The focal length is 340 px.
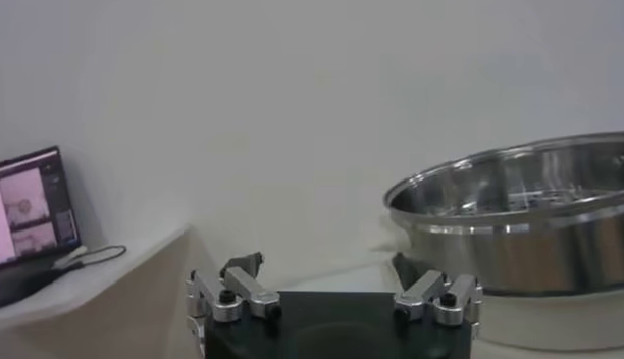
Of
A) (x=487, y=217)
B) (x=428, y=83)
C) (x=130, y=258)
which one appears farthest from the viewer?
(x=428, y=83)

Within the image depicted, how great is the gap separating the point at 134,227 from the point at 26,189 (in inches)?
9.69

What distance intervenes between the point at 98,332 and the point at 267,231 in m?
0.547

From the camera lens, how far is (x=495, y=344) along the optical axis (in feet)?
1.015

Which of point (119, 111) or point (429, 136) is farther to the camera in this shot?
point (119, 111)

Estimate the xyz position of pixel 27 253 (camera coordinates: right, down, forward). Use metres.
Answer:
(-0.646, 0.167, 0.761)

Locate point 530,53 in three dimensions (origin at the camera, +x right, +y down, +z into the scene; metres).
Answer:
(0.418, -0.240, 0.629)

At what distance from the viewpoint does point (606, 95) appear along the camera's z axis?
628 millimetres

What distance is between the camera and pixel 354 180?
0.720 m

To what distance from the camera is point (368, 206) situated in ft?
2.389

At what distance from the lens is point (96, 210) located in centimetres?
79.3

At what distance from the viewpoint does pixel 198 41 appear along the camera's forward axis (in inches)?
27.58

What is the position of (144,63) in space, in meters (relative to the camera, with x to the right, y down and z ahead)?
(-0.362, -0.249, 0.721)

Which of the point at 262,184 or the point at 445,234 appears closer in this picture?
the point at 445,234

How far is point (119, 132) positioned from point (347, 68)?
0.523m

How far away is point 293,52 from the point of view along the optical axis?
0.683 m

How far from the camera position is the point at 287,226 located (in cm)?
75.9

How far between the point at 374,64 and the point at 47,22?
0.714 metres

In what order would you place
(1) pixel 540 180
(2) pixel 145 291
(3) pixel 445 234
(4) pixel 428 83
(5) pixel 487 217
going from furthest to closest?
(2) pixel 145 291, (4) pixel 428 83, (1) pixel 540 180, (3) pixel 445 234, (5) pixel 487 217

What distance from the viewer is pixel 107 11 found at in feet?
2.332

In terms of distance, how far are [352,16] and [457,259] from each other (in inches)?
21.01

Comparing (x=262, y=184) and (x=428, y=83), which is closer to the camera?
(x=428, y=83)

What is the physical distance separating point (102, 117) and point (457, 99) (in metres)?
0.766
